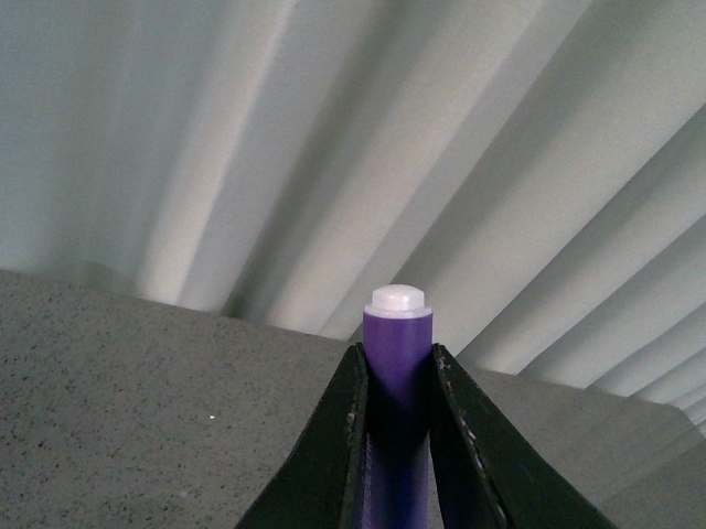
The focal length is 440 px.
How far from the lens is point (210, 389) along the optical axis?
0.385 m

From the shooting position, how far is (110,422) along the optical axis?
1.044ft

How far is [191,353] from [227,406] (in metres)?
0.063

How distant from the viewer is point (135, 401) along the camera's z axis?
1.118 ft

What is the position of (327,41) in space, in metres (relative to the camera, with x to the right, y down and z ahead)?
(-0.018, -0.162, 0.309)

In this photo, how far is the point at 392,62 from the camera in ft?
1.190

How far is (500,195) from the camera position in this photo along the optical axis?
0.455 m

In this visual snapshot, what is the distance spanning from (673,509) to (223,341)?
65.5 cm

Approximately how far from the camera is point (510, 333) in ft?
1.977

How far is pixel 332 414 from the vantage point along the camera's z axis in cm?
7.4

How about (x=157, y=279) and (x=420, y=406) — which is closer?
(x=420, y=406)

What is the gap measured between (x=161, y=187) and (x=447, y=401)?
37.8cm

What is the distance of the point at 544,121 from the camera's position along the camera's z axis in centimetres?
41.4

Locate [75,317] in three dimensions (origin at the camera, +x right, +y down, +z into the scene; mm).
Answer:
(-237, 40, 373)

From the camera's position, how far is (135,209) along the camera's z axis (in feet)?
1.338

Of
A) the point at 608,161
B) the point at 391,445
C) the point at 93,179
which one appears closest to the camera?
the point at 391,445

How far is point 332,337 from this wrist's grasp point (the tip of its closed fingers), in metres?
0.431

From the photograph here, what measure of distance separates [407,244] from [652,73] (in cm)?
26.6

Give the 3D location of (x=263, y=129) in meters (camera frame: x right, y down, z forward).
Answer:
(-0.068, -0.108, 0.336)

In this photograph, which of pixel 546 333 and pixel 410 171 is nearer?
pixel 410 171

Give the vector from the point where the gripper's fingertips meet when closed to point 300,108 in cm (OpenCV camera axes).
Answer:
(-4.9, -14.7, 23.8)

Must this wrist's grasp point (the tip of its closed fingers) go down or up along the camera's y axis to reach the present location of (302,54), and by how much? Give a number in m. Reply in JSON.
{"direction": "up", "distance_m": 0.173}

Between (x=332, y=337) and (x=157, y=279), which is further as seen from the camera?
(x=332, y=337)

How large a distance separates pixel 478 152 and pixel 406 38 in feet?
0.401

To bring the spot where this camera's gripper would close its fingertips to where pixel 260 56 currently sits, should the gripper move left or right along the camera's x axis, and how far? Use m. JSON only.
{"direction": "left", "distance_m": 0.072}

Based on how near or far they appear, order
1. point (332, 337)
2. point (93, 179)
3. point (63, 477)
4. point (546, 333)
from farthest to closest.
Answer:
1. point (546, 333)
2. point (332, 337)
3. point (93, 179)
4. point (63, 477)

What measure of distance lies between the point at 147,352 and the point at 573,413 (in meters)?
0.611
